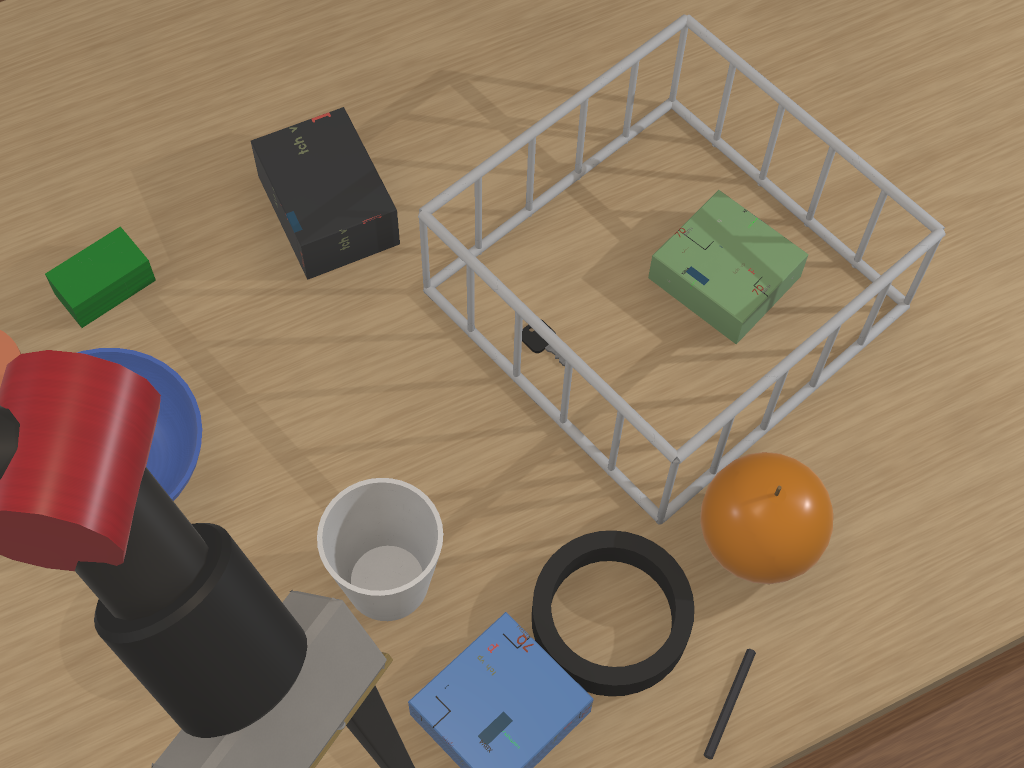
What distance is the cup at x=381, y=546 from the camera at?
99.5 centimetres
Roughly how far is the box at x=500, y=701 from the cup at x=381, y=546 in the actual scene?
13.3 centimetres
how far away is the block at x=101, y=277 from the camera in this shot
105.3 centimetres
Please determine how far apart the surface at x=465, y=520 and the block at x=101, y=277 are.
29.5 centimetres
